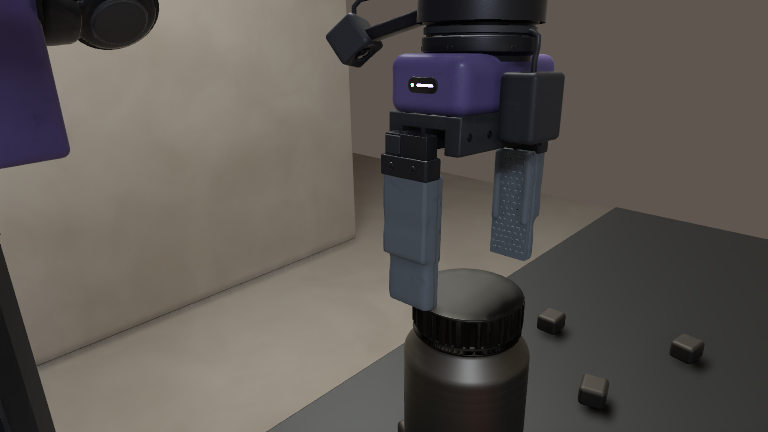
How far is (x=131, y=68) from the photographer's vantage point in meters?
1.789

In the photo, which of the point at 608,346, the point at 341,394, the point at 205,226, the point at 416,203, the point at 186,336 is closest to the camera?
the point at 416,203

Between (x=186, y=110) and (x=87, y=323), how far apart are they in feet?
2.743

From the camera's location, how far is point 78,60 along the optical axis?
1669 millimetres

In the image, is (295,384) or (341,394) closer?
(341,394)

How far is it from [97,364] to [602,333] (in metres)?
1.765

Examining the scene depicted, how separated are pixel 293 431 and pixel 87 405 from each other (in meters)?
1.484

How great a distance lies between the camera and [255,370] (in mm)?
1747

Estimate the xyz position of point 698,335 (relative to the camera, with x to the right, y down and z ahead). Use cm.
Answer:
(32.4, 12.3, 54.8)

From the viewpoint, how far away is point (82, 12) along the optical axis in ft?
1.796

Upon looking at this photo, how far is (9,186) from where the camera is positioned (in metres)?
1.612

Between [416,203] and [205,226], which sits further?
[205,226]

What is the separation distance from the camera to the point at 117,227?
1874mm

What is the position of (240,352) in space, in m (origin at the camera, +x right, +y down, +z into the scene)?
(-0.498, 0.474, 1.844)

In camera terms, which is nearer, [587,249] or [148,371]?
[587,249]

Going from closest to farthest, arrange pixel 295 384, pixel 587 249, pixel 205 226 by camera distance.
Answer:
pixel 587 249 → pixel 295 384 → pixel 205 226

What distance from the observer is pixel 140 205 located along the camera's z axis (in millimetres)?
1916

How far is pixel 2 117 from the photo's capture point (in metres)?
0.506

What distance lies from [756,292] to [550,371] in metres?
0.319

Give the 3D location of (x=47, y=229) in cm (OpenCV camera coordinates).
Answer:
(-108.6, 4.4, 171.4)

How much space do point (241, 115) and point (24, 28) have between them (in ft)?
5.446

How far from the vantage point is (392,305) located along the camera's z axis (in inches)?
83.65

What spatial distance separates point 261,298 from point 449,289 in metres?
1.986
